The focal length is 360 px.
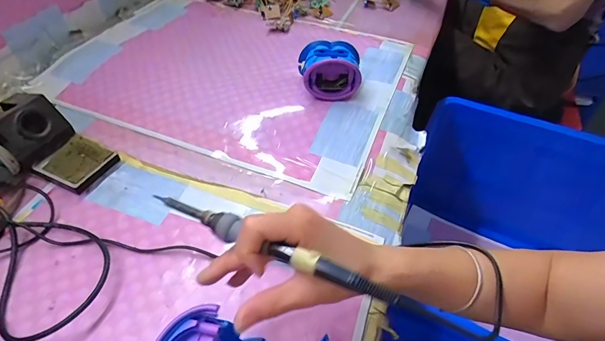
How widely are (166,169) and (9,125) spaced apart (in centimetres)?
17.9

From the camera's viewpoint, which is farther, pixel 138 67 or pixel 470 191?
pixel 470 191

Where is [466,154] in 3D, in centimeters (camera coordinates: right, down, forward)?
(37.4, -3.8, 82.7)

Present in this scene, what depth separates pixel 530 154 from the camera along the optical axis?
767 millimetres

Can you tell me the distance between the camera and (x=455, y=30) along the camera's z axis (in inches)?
39.42

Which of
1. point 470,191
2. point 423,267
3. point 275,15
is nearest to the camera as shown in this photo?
point 423,267

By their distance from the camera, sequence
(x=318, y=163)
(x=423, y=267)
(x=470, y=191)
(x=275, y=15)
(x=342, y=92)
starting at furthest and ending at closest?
(x=470, y=191), (x=275, y=15), (x=342, y=92), (x=318, y=163), (x=423, y=267)

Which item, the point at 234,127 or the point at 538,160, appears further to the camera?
the point at 538,160

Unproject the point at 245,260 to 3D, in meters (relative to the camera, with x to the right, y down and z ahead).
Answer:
(-0.040, 0.063, 0.254)

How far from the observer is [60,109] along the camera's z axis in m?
0.55

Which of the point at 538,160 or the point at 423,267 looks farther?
the point at 538,160

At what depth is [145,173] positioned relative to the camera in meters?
0.46

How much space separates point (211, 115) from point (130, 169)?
135 mm

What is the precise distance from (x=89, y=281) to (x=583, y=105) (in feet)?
5.23

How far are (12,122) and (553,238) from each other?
1.08 metres

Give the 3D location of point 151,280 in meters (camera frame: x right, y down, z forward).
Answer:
(-0.153, 0.112, 0.368)

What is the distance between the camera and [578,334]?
1.068ft

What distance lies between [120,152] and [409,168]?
0.39 metres

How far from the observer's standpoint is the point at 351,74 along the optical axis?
1.699 feet

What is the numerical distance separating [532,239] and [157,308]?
0.91 meters

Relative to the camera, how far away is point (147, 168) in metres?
0.47

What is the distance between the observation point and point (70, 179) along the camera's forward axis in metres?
0.43

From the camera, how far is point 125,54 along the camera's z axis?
625 millimetres
